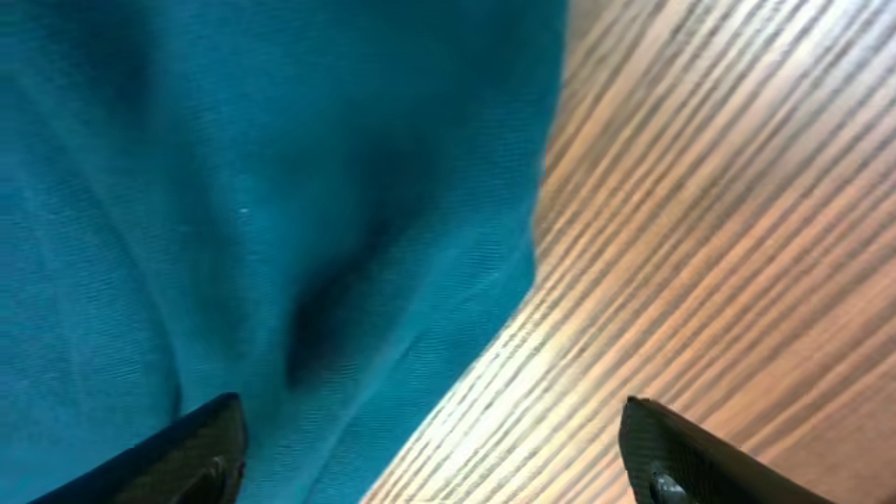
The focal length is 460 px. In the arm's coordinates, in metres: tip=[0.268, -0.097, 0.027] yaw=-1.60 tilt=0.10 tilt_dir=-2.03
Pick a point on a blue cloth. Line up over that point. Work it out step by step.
Blue cloth: pixel (275, 151)
Going straight down, the gripper lands at: (432, 311)
Gap right in the image ≈ -0.036 m
Gap up in the image ≈ 0.047 m
Image right, in the arm's axes = (cos(yaw), sin(yaw)) = (cos(-1.60), sin(-1.60)) = (-0.029, -1.000)
Image up, in the arm's axes = (-sin(yaw), cos(yaw)) = (1.000, -0.029)
Move = gap right × image right + gap up × image up = -0.036 × (-0.029, -1.000) + 0.047 × (1.000, -0.029) = (0.048, 0.035) m
Goal = tip + move = (0.268, -0.097) + (0.048, 0.035) = (0.316, -0.062) m
Distance to move = √(0.048² + 0.035²) = 0.059 m
Lined up already (within 0.02 m)? 0.059 ≥ 0.02, so no
